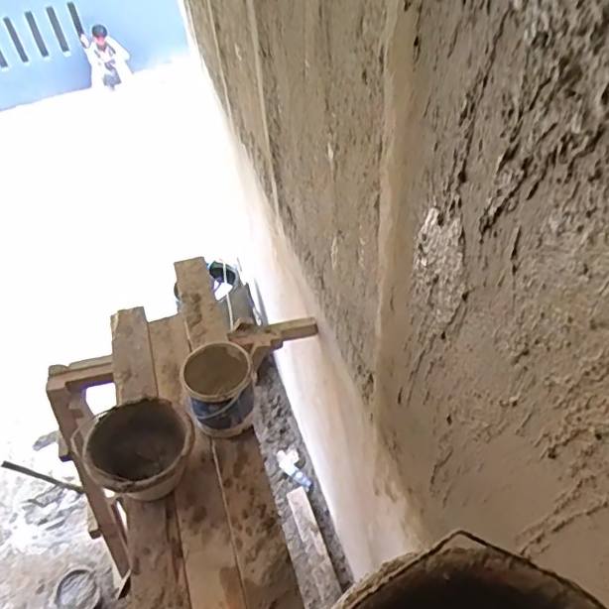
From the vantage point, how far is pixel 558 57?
0.443m

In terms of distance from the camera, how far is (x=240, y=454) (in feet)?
4.840

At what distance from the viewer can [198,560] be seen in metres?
1.304

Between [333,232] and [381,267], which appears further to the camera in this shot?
[333,232]

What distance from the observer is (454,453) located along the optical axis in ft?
3.138

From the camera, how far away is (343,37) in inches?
37.61

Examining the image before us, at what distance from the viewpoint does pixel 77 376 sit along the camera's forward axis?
1.747 meters

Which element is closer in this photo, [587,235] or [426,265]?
[587,235]

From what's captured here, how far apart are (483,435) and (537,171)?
1.396ft

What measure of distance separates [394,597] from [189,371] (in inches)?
45.95

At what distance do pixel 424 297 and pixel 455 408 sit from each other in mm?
180

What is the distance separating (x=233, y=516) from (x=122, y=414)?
0.378m

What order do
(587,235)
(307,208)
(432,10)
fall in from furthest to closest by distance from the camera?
(307,208) > (432,10) > (587,235)

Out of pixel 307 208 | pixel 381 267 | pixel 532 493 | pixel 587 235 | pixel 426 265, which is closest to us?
pixel 587 235

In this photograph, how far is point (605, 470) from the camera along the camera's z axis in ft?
1.781

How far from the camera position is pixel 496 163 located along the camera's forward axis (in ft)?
1.890

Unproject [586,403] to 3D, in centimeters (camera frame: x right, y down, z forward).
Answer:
(27.0, 9.5, 54.1)

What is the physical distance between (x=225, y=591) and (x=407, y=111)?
1.067 metres

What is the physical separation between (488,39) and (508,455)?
1.660 ft

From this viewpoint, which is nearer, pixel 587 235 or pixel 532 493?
pixel 587 235

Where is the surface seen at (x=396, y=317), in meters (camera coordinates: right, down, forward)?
(0.167, 0.024, 1.029)

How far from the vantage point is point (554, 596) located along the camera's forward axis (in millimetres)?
383

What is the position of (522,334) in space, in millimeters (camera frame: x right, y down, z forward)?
(238, 33, 618)
